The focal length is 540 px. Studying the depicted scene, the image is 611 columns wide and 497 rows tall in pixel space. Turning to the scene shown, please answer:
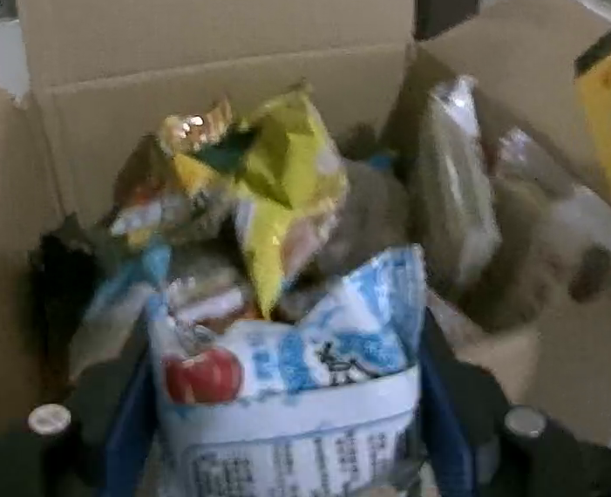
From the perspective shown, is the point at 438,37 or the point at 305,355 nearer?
the point at 305,355

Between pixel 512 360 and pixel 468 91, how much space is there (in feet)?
0.607

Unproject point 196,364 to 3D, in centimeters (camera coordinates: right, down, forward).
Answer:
(-1.9, 2.1, 9.4)

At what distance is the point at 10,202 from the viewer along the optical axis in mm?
227

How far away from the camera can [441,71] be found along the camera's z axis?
1.088ft

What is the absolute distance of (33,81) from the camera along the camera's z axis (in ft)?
0.920

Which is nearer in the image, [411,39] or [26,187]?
[26,187]

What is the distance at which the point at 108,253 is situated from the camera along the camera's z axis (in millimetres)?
244

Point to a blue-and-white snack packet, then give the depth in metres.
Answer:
(288,434), 0.094 metres

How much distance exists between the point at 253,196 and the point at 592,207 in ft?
0.530

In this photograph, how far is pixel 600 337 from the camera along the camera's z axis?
18.3cm

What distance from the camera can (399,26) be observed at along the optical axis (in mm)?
345

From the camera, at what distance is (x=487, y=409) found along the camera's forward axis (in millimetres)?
89

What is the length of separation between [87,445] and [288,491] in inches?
1.57

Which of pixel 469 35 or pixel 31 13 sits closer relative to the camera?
pixel 31 13

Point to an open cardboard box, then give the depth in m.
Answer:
(218,7), 0.301 m

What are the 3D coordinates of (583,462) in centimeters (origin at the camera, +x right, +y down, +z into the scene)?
(4.4, 3.5, 7.1)

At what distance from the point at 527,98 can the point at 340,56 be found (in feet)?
0.424

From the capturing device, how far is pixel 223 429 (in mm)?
92
